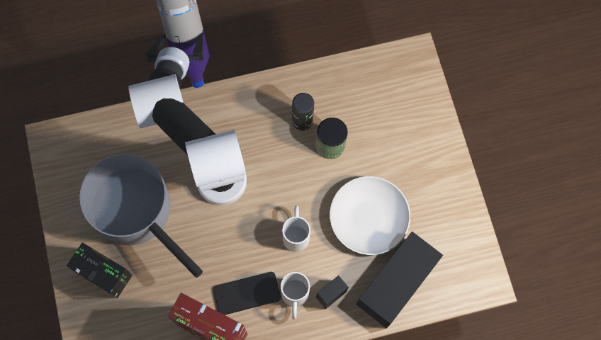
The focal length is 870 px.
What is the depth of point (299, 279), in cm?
208.0
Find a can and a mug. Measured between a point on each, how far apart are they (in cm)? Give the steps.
Can: pixel (331, 138), depth ≈ 208.9 cm
Mug: pixel (296, 232), depth ≈ 213.1 cm
Difference in the image plane ≈ 24.3 cm
Depth difference = 213.1 - 208.9 = 4.2 cm
Total distance = √(difference in the image plane² + depth difference²) = √(24.3² + 4.2²) = 24.7 cm
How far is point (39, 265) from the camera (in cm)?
271.6
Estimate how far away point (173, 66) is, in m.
1.91
